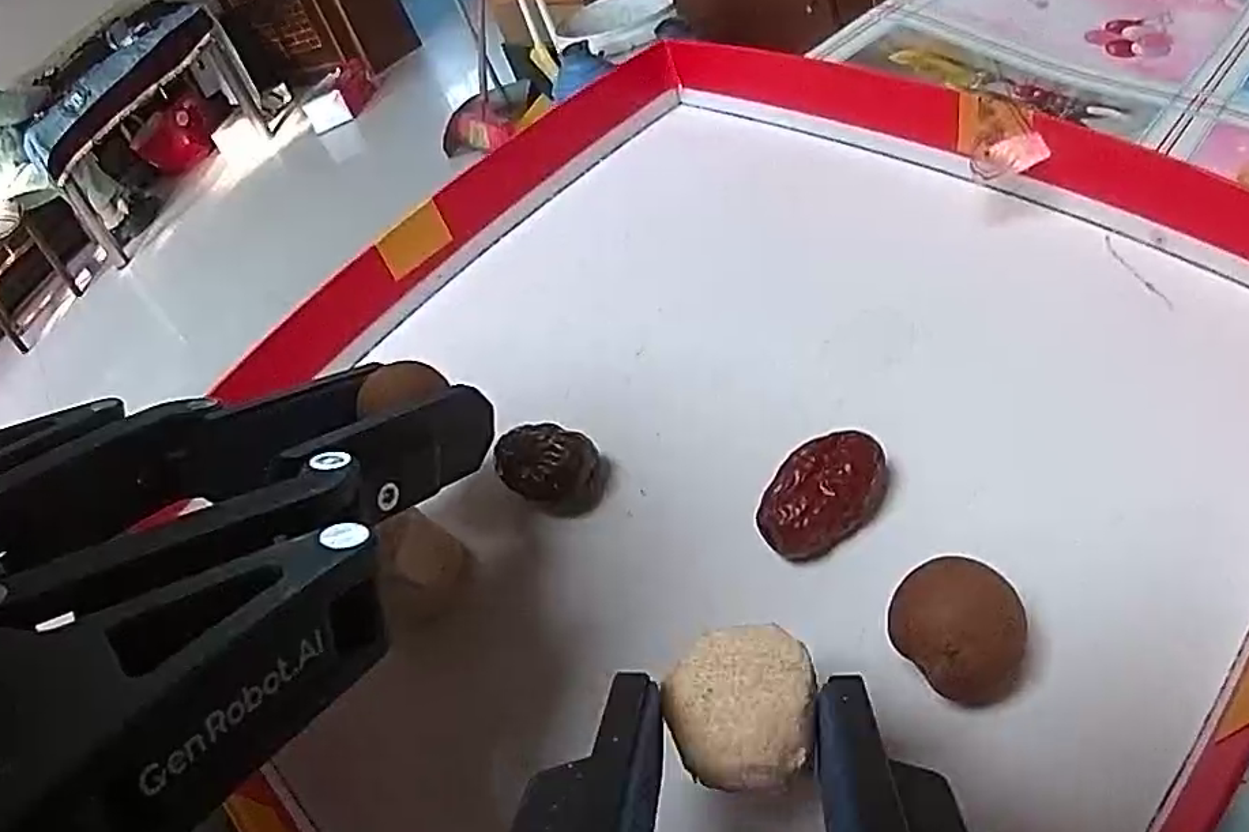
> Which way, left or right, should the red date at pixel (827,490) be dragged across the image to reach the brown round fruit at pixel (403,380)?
left
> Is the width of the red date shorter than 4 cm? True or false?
true
